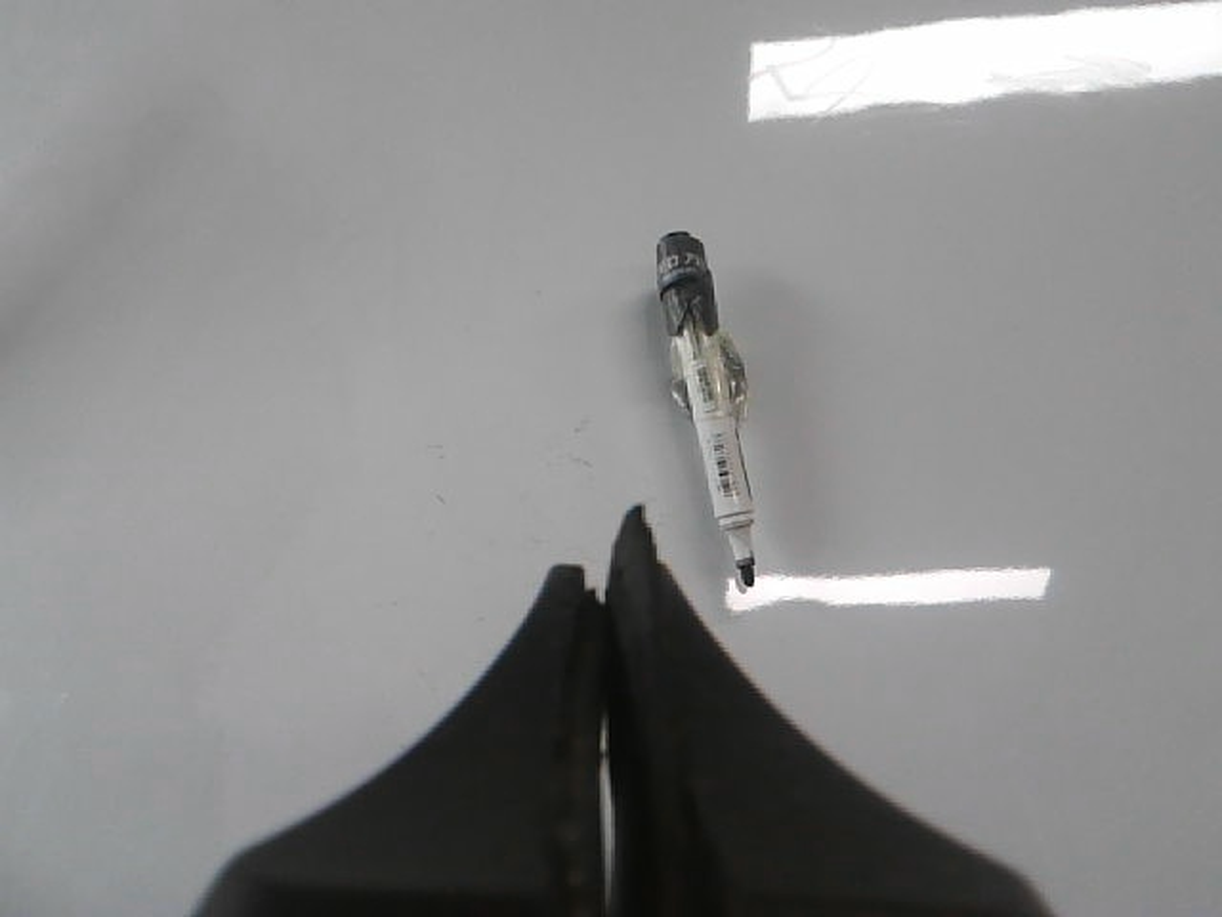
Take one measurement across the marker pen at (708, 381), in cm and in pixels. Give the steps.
Actual size: about 13.6 cm
Endpoints: (686, 232), (739, 585)
Size in the image = sqrt((739 - 686)^2 + (585 - 232)^2) = 357 px
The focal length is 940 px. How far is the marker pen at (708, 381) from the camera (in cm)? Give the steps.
Depth = focal length * actual size / size in the image = 940 * 13.6 / 357 = 35.8 cm
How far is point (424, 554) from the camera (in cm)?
36.4
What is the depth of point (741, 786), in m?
0.067
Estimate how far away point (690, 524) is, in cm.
36.0
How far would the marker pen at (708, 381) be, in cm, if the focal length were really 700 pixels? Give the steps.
Depth = focal length * actual size / size in the image = 700 * 13.6 / 357 = 26.7 cm
